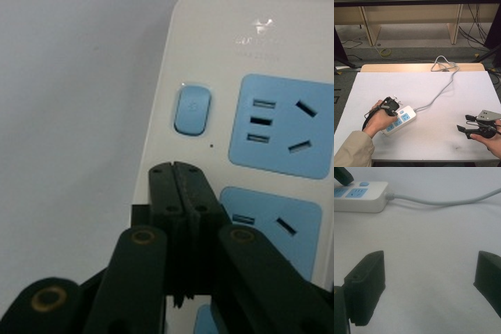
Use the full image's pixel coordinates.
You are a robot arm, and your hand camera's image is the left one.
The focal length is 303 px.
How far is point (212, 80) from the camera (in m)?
0.118
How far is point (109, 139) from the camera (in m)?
0.151
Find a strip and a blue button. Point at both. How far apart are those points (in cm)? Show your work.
Strip: at (273, 63), depth ≈ 11.4 cm
Blue button: at (191, 110), depth ≈ 11.7 cm
Offset across the image ≈ 3.5 cm
Depth offset = 11.7 − 11.4 = 0.3 cm
Straight-line distance = √(offset across the image² + depth offset²) = √(3.5² + 0.3²) = 3.5 cm
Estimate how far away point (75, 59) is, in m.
0.159
